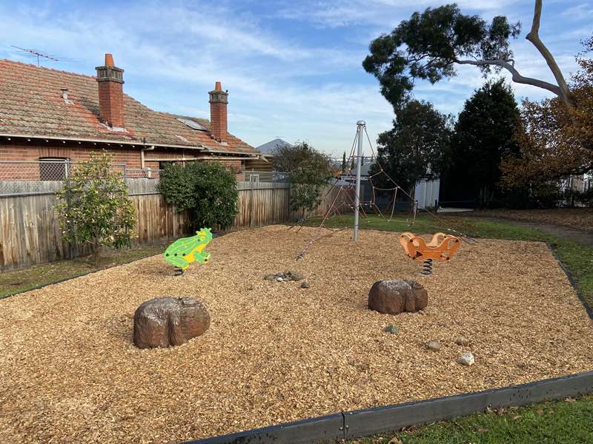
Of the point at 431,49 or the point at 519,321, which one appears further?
the point at 431,49

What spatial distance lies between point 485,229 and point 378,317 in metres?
10.5

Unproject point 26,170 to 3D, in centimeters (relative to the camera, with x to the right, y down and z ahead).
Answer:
(-735, -140, 1126)

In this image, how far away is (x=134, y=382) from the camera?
12.8ft

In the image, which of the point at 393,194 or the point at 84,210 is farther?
the point at 393,194

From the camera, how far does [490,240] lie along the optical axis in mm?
12039

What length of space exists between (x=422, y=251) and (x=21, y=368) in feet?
21.0

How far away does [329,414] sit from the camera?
324 cm

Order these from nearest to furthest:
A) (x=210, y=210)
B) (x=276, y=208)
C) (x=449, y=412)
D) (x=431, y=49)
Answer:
(x=449, y=412) < (x=210, y=210) < (x=276, y=208) < (x=431, y=49)

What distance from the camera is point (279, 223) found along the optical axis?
16.4 m

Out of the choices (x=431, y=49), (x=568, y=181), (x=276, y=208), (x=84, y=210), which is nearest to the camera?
(x=84, y=210)

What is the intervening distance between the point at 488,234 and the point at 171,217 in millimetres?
9895

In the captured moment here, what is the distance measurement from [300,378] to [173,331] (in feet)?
5.23

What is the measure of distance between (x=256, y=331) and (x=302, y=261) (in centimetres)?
410

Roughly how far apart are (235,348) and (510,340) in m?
3.21

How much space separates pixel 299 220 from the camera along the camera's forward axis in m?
17.1

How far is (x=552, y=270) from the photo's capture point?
8.46 metres

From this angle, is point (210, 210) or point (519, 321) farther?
point (210, 210)

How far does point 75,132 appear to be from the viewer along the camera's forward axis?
12.4 metres

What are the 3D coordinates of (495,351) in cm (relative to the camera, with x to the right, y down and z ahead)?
(218, 143, 454)

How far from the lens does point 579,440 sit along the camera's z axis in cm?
308

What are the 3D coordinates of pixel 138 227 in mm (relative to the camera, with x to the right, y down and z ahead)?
(-4167, 147, 10945)

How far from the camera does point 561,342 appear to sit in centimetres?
482
